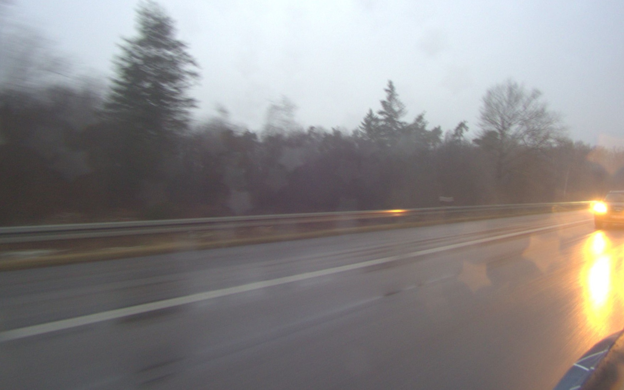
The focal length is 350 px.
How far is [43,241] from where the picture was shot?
718cm

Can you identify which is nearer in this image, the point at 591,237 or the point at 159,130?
the point at 591,237

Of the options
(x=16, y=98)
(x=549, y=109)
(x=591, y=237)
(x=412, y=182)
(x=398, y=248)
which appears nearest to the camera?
(x=398, y=248)

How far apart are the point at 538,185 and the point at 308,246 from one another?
4331cm

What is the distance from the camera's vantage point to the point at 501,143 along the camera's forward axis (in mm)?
48935

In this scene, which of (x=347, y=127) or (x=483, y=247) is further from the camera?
(x=347, y=127)

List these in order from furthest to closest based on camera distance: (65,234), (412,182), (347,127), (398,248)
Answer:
(347,127) > (412,182) > (398,248) > (65,234)

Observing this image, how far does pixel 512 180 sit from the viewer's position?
51.7 metres

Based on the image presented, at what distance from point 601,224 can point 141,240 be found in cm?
2287

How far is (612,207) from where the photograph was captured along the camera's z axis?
54.3 feet

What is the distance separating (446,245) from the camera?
1000cm

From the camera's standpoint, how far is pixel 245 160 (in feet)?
151

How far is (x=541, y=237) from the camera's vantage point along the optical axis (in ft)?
39.1

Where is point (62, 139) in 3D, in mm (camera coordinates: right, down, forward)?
(-18955, -4063, 26121)

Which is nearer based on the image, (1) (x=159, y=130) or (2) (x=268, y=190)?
(2) (x=268, y=190)

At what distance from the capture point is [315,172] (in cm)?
3030

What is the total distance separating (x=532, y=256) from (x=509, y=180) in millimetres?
49615

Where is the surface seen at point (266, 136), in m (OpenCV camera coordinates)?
(-6.61, -8.12, 50.25)

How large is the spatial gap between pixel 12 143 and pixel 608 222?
33.8 metres

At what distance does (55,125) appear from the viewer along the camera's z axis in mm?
25934

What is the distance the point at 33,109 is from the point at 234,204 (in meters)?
14.3

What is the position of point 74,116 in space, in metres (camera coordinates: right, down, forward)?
(-18.31, -5.82, 26.55)

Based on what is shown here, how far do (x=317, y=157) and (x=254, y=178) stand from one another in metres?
6.00
